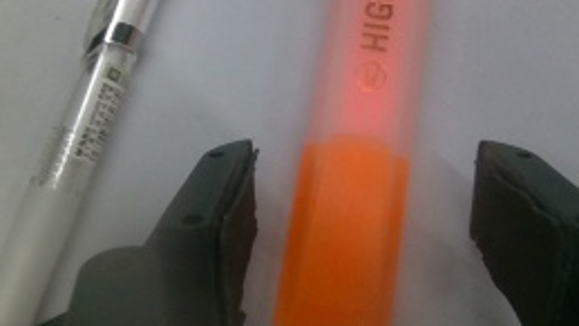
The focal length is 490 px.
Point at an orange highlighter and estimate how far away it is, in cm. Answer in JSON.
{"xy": [340, 264], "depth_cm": 9.8}
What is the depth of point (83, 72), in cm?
11.7
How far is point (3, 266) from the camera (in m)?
0.104
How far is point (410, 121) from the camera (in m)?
0.109
